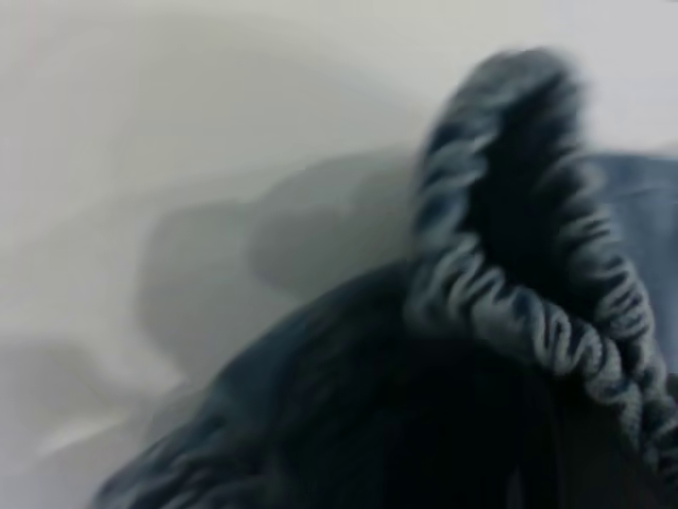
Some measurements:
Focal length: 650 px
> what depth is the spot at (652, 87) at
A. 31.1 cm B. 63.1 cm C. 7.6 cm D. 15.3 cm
A.
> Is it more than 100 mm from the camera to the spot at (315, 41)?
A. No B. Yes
B.
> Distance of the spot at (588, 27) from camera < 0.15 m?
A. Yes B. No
B.
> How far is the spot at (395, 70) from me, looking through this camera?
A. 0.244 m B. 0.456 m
A.
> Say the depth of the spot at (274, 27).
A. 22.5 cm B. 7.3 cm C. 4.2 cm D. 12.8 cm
A.
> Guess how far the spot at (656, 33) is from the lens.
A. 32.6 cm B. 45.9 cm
A.
